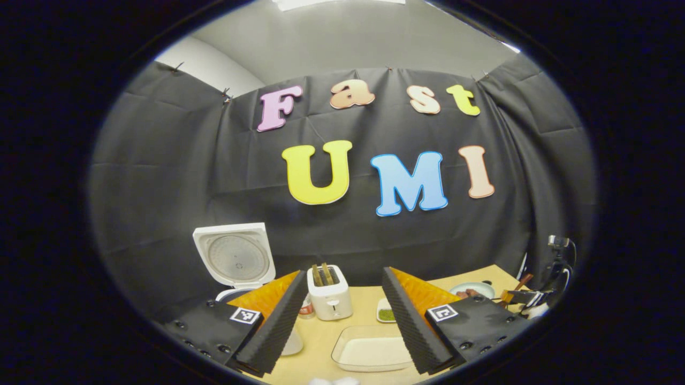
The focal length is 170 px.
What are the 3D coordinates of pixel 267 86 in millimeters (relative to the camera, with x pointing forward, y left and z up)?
(913, 540, 891)

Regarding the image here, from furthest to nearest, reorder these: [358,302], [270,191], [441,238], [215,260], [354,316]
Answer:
[270,191] → [441,238] → [358,302] → [354,316] → [215,260]

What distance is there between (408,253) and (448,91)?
1151 millimetres

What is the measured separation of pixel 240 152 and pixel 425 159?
41.36 inches

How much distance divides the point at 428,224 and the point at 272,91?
4.397ft

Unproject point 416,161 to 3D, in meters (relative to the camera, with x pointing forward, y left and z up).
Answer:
(0.780, -0.370, 0.186)

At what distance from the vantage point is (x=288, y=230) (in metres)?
0.834

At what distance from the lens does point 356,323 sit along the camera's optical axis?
1.515 feet

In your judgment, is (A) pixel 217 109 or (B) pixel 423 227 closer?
(B) pixel 423 227

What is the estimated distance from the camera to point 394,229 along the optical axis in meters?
0.775

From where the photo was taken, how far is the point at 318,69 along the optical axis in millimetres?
1795

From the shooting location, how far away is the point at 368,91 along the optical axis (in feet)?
2.714

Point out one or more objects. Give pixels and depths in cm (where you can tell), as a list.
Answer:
- white toaster (329,291): 47.7 cm
- spoon (524,279)
- white rice cooker (233,256): 46.2 cm

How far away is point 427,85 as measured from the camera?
0.782m

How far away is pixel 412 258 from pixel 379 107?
927 mm

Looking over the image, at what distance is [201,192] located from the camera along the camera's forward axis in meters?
0.769

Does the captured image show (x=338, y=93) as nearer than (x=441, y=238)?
No

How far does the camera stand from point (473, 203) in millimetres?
708
